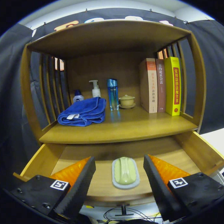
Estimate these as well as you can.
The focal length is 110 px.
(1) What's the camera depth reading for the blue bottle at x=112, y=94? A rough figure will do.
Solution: ~21 inches.
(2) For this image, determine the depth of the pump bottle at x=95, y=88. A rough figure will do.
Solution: ~22 inches.
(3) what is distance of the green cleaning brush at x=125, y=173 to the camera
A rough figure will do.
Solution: ~10 inches.
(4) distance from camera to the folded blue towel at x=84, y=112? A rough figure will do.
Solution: ~15 inches.
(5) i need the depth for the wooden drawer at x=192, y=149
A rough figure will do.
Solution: ~11 inches.
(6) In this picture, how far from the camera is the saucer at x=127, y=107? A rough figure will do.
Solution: ~21 inches.
